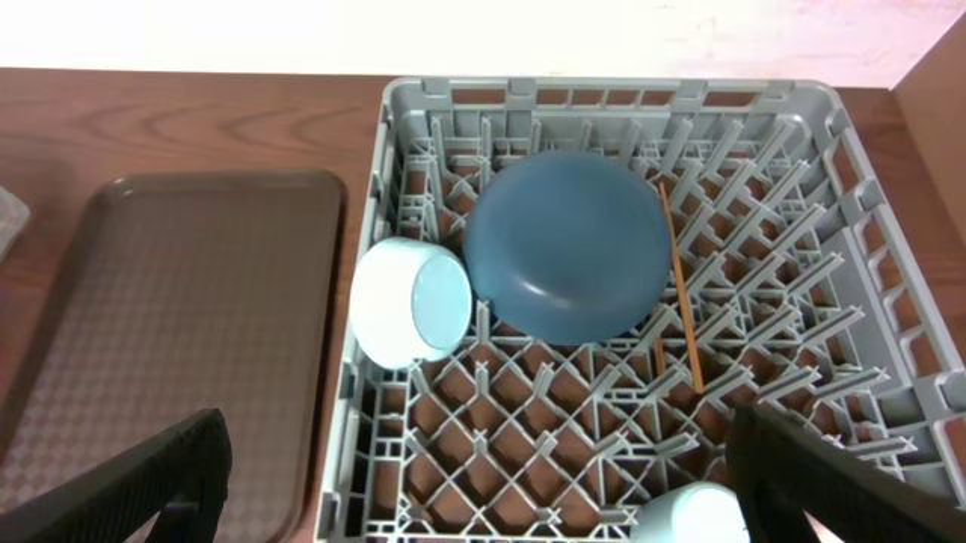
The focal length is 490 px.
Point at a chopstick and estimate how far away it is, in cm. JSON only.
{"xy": [682, 306], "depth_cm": 48.6}
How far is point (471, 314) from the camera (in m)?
0.491
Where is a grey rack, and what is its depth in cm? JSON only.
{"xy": [891, 227], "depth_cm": 44.1}
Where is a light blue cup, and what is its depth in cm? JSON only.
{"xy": [411, 302], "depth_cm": 39.3}
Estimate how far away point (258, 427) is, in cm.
46.0
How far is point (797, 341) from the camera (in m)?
0.474
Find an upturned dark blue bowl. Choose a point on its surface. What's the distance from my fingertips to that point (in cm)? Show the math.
Where the fingertips would meet: at (477, 448), depth ≈ 9.5 cm
Upturned dark blue bowl: at (571, 240), depth ≈ 43.0 cm
Forward = object depth - fingertip depth = 43.0 - 9.5 = 33.5 cm
Right of the fingertips ≈ 8.2 cm
Down from the fingertips ≈ -6.0 cm
Total distance = √(forward² + right² + down²) = √(33.5² + 8.2² + (-6.0)²) = 35.0 cm
